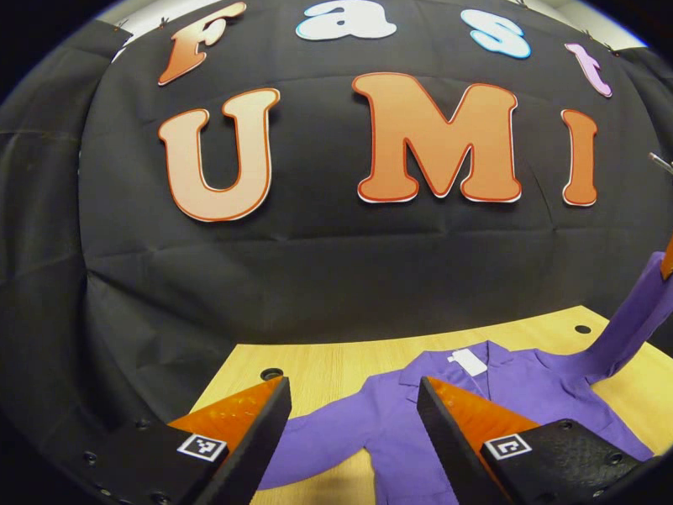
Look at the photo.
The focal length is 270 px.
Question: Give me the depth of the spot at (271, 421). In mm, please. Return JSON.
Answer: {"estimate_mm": 103}

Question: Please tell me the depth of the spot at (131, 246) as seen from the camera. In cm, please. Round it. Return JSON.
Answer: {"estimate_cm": 61}

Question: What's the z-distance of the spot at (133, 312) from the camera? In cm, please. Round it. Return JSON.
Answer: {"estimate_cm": 66}

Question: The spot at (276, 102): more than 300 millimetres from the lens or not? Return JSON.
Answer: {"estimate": true}

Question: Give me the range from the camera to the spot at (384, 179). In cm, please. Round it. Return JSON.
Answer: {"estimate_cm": 53}

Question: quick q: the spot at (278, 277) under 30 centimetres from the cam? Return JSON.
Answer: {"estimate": false}

